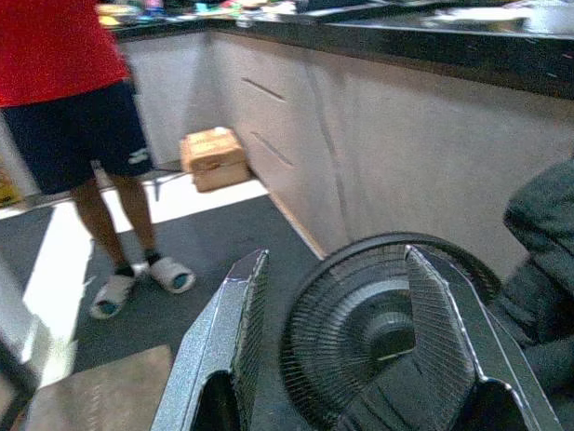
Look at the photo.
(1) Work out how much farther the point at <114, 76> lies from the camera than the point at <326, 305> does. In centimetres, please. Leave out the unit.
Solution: 50
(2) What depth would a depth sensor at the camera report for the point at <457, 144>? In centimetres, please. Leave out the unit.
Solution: 65
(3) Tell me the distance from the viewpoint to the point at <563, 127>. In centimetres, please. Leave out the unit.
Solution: 47
